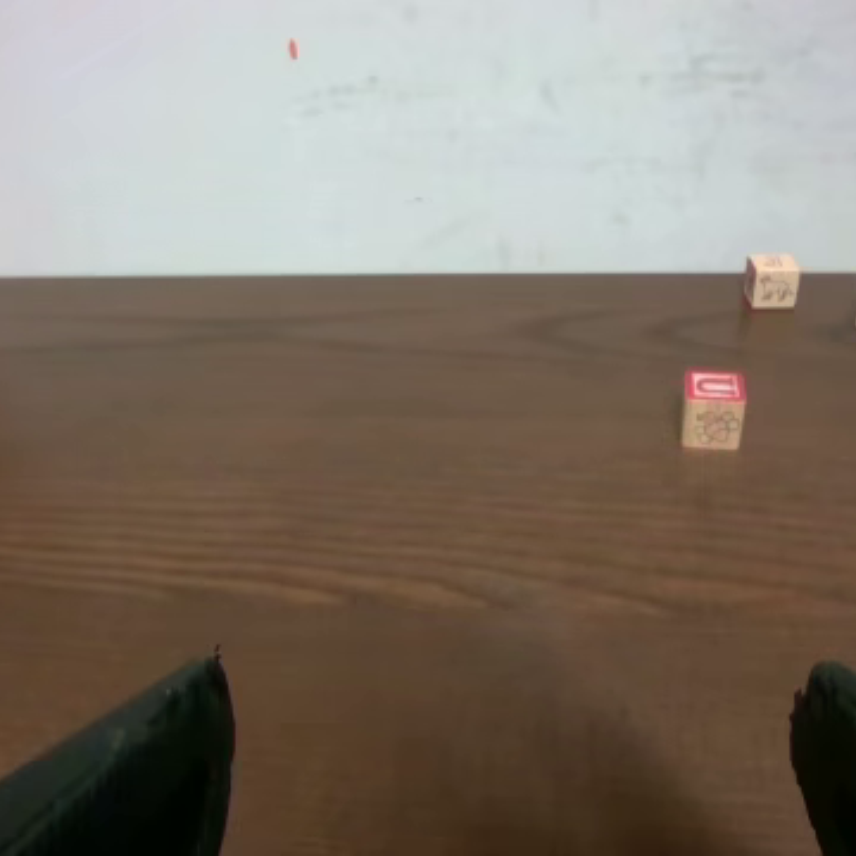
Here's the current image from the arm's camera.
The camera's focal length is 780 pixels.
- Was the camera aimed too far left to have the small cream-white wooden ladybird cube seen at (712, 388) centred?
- Yes.
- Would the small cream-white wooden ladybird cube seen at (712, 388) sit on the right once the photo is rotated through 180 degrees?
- No.
